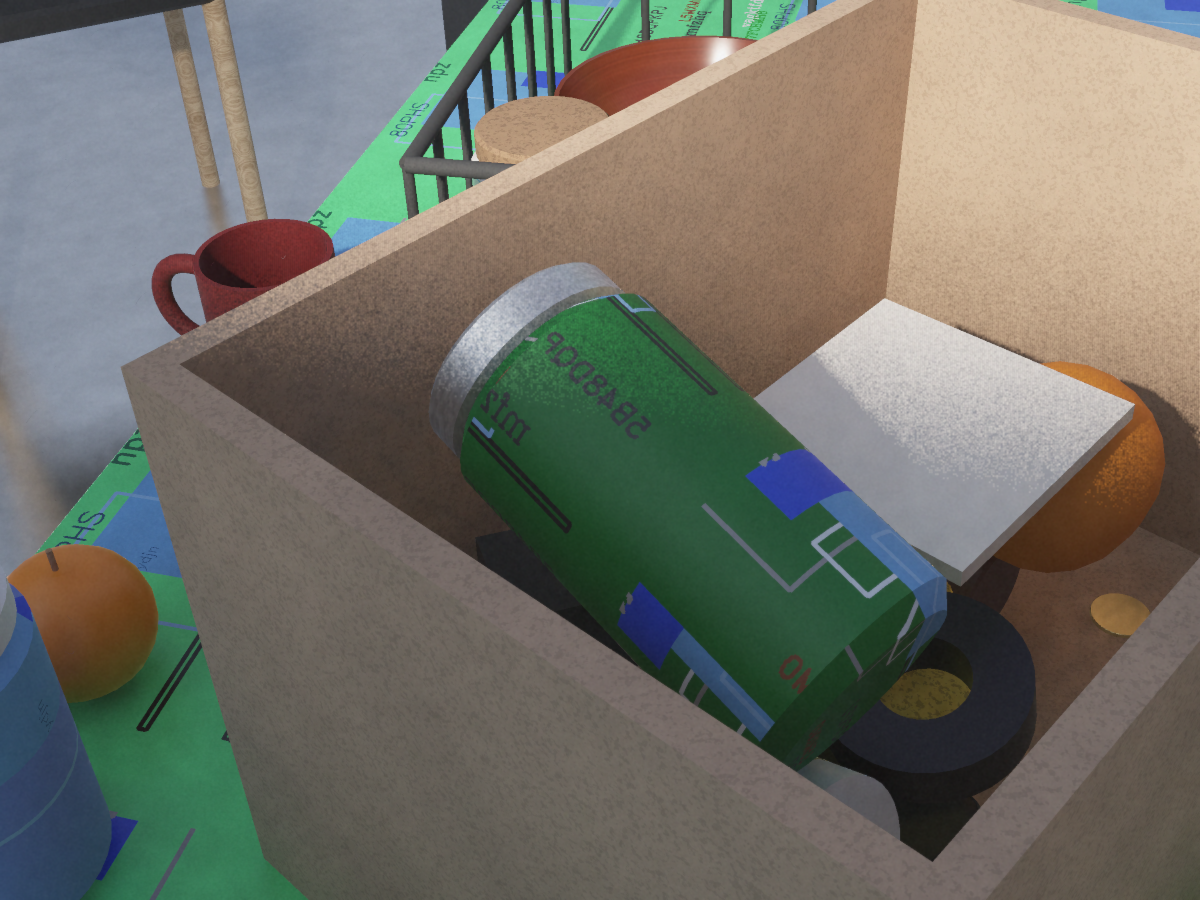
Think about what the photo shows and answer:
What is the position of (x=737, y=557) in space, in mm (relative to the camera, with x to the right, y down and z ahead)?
(34, 26, 356)

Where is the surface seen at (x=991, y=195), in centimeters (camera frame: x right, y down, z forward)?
(16.7, -10.8, 61.8)

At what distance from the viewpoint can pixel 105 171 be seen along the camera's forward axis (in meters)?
2.323

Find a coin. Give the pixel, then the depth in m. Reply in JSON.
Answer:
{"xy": [1118, 614], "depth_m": 0.605}

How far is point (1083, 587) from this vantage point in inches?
24.43

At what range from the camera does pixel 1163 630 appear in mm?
305

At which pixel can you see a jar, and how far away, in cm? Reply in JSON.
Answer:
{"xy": [683, 512], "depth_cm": 36.2}

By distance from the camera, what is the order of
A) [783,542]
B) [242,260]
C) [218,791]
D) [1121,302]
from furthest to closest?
1. [242,260]
2. [1121,302]
3. [218,791]
4. [783,542]

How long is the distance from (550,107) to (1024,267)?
0.928 ft

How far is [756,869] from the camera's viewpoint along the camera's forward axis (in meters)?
0.285

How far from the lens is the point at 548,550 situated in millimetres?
388

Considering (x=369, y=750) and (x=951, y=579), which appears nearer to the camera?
(x=369, y=750)

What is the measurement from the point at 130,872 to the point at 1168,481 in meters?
0.449

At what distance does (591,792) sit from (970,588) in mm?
292

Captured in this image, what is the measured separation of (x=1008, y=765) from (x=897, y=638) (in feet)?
0.441

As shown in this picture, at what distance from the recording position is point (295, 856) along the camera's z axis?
0.501 m

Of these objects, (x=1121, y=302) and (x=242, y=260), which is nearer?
(x=1121, y=302)

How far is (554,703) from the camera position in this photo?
0.310 meters

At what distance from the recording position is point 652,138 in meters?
0.504
